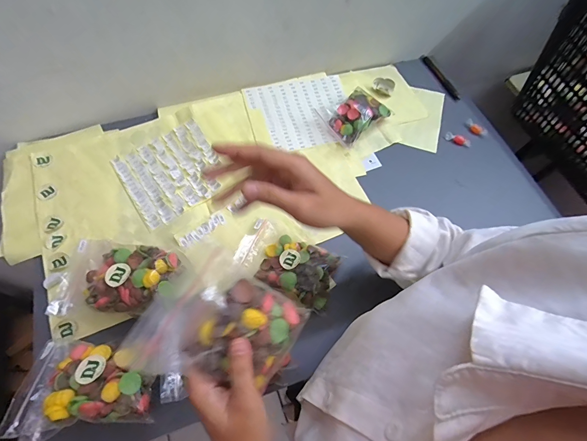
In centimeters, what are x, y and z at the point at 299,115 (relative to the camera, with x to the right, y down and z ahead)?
(1.1, -19.7, 58.2)

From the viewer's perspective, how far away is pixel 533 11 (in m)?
0.65

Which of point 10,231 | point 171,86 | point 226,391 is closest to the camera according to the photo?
point 226,391

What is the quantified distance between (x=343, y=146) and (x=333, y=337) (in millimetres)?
320

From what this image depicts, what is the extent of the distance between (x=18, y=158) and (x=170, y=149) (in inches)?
9.71

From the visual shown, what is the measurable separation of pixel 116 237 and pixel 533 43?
39.88 inches

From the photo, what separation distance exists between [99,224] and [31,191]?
5.14 inches

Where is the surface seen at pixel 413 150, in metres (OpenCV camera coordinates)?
(0.218, -0.128, 0.566)

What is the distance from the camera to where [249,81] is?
1.917 ft

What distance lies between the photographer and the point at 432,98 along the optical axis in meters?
0.62

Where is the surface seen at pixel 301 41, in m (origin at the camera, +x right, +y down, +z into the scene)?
(0.014, -0.315, 0.547)

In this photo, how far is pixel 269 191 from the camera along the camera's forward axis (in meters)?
0.26

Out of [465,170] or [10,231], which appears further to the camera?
[465,170]

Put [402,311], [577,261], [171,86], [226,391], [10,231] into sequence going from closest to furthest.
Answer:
[577,261]
[226,391]
[402,311]
[10,231]
[171,86]

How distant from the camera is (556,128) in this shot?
2.220 ft

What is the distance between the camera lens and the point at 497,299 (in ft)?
0.64

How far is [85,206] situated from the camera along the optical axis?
483 mm

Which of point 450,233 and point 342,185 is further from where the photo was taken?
point 342,185

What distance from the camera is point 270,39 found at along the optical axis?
0.53m

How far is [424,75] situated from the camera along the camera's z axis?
644mm

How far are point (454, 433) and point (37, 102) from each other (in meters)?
0.66

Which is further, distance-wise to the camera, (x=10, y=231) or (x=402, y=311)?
(x=10, y=231)

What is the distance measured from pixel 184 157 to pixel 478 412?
500 millimetres
